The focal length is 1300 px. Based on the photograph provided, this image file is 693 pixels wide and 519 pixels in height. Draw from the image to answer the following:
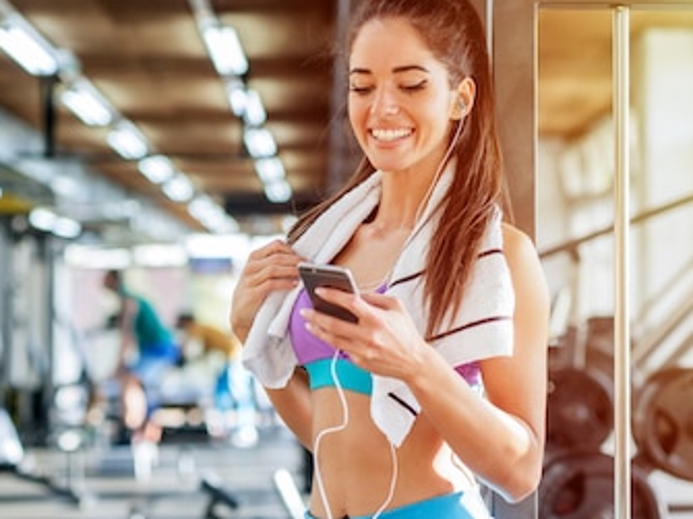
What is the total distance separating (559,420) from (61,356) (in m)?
13.0

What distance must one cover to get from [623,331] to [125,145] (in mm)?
12921

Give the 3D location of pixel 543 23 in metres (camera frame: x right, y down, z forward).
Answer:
(1.24, -1.49, 8.27)

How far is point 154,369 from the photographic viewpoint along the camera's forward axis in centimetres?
944

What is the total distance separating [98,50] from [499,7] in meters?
8.52

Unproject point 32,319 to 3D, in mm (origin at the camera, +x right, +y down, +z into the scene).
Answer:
(-3222, 615, 13220)

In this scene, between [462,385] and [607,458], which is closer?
[462,385]

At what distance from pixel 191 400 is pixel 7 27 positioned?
16.7 ft

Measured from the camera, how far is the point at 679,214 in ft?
27.9

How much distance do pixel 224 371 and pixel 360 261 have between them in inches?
478

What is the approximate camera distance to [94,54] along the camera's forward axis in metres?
10.0

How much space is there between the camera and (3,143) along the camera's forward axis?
11633 mm

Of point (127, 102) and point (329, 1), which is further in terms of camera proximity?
point (127, 102)

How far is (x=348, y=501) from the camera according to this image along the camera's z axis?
4.72 ft

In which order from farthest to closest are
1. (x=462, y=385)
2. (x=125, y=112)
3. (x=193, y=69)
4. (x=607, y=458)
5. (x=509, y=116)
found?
(x=125, y=112), (x=193, y=69), (x=607, y=458), (x=509, y=116), (x=462, y=385)

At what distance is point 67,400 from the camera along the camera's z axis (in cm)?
1581

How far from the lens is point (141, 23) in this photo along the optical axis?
9.02 metres

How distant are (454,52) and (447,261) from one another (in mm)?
241

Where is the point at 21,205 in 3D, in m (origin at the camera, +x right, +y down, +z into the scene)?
(-4.32, -0.72, 17.18)

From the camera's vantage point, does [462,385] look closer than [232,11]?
Yes

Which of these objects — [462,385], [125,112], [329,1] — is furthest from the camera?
[125,112]

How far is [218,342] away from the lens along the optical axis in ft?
41.3

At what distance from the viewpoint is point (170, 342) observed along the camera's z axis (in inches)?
371
